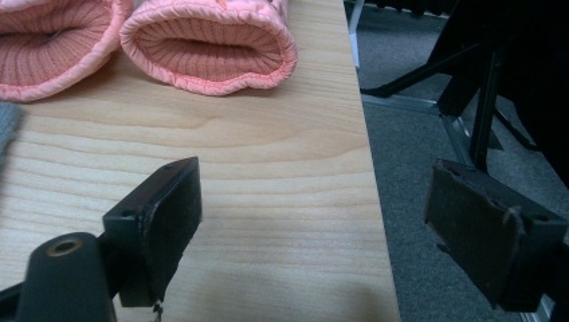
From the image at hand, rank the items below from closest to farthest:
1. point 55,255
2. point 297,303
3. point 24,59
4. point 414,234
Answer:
point 55,255 < point 297,303 < point 24,59 < point 414,234

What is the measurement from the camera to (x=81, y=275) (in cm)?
5.2

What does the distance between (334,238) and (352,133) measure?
0.232 feet

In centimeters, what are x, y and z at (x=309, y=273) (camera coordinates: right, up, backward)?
(1.0, -4.5, -11.7)

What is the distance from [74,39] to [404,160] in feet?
3.172

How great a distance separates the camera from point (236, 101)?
0.183 m

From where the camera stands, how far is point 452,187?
82 millimetres

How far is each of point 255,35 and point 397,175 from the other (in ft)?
2.827

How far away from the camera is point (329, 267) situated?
119 mm

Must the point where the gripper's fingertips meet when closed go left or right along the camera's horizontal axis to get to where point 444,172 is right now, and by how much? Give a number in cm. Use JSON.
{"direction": "right", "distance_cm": 3.8}

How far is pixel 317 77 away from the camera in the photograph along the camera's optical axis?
0.212 meters

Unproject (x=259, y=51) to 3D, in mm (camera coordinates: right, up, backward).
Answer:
(-14, 63, -167)

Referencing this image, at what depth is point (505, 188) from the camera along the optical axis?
7.4cm

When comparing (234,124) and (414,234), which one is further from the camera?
(414,234)

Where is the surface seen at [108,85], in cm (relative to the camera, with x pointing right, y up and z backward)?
(-10.9, 4.7, -17.9)

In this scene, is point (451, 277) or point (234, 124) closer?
point (234, 124)

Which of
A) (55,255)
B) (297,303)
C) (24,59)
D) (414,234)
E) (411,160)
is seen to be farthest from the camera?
(411,160)

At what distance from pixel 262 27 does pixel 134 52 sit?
7.5 cm

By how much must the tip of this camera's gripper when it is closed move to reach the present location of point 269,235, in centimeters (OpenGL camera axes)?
(-1.5, -2.6, -1.4)

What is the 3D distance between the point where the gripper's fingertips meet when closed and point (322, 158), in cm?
4.9

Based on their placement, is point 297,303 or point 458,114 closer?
point 297,303

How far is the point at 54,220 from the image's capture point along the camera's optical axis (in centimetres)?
12.0

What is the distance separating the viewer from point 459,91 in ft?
3.360

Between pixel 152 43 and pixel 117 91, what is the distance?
0.038 m

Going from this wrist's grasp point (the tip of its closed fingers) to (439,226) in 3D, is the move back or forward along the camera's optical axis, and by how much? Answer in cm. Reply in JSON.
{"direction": "back", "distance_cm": 2.5}

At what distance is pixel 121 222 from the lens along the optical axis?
63mm
